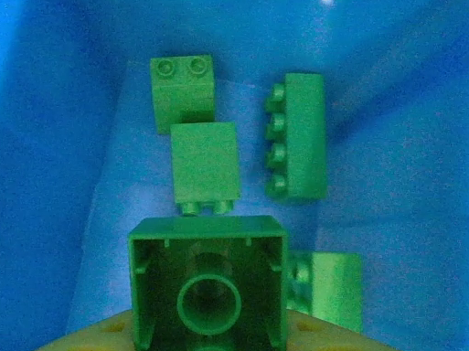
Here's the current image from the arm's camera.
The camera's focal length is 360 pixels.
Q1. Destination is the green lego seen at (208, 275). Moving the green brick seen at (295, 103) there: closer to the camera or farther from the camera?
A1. Closer.

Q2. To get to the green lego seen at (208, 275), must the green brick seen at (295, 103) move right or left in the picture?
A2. Left.

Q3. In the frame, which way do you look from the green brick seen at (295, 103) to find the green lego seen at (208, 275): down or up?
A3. Down.

